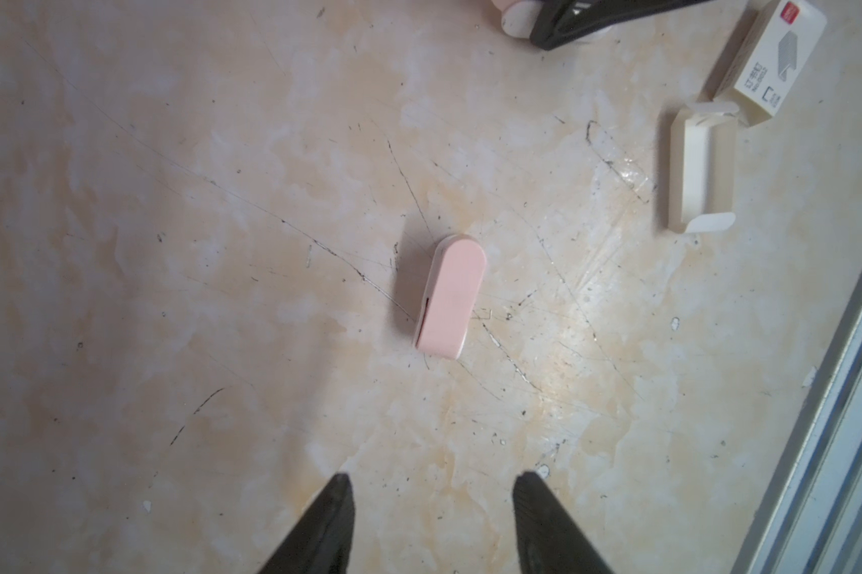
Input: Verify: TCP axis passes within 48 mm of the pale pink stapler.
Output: yes
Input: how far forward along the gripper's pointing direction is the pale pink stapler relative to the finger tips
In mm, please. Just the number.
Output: 96
